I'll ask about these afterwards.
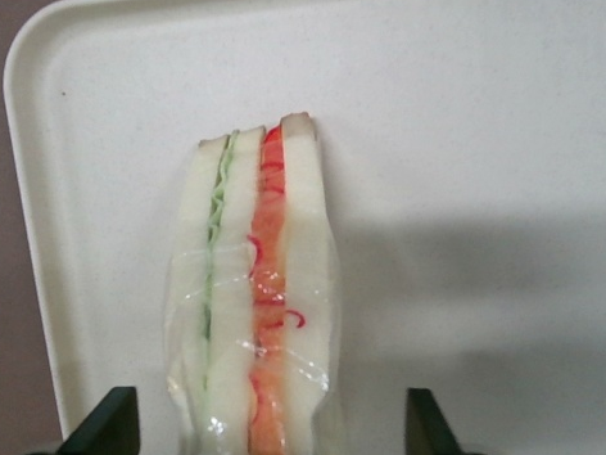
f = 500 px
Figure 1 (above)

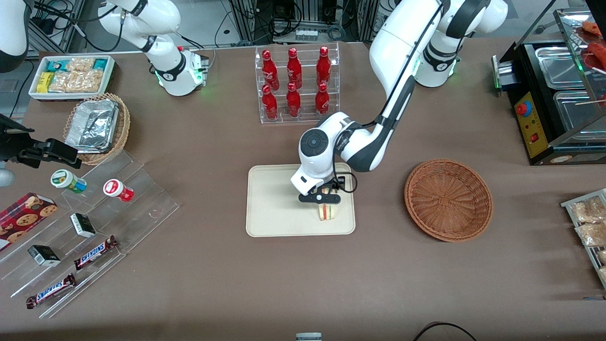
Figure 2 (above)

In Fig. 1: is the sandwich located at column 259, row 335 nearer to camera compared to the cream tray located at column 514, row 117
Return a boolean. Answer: true
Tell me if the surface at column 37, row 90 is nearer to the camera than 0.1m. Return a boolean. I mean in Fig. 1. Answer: false
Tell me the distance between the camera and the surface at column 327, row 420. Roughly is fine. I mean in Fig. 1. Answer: Looks like 0.12m.
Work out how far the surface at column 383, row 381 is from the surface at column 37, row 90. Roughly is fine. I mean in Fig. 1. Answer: Approximately 0.18m.
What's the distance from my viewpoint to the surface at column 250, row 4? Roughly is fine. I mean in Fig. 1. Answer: I'd say 0.19m.
